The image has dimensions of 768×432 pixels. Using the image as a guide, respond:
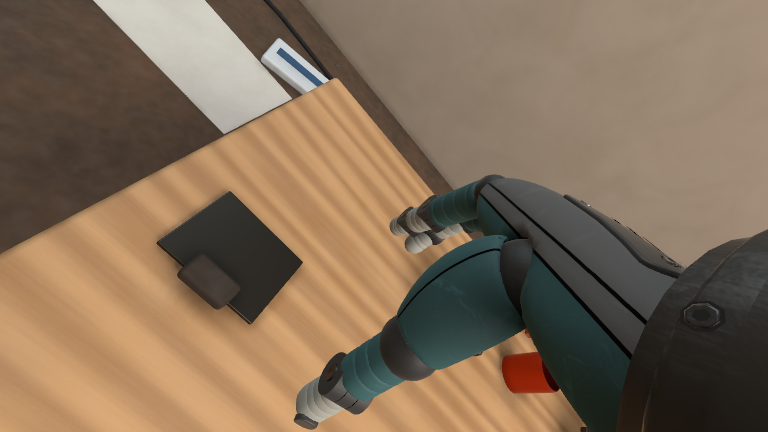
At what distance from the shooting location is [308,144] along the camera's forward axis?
1.860ft

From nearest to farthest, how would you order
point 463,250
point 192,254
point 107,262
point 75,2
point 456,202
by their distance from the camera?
point 463,250 < point 456,202 < point 107,262 < point 192,254 < point 75,2

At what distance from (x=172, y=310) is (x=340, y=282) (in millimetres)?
222

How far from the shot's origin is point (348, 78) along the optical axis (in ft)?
6.92

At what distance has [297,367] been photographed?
406mm

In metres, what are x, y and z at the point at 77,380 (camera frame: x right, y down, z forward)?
(-0.266, 0.143, 0.279)

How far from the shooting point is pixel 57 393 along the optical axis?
0.880 feet

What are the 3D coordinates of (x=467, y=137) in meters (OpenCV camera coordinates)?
(0.566, -0.532, 2.177)

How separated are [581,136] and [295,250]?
2.00m

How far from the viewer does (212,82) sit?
140.5 cm

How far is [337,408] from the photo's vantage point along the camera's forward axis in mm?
105

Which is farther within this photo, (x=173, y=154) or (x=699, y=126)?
(x=699, y=126)

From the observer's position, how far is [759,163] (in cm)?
164.9

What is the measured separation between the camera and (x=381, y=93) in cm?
223.7

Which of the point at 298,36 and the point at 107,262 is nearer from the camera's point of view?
the point at 107,262

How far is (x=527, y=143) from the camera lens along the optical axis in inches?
80.52

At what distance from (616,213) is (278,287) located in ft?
7.67

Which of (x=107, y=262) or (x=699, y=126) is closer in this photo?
(x=107, y=262)

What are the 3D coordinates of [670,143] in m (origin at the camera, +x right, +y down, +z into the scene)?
(1.561, -0.395, 1.749)

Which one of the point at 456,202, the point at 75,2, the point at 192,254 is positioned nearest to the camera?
the point at 456,202

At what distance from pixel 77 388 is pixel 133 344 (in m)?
0.05

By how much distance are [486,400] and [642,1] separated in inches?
73.98

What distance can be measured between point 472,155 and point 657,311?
2.31m
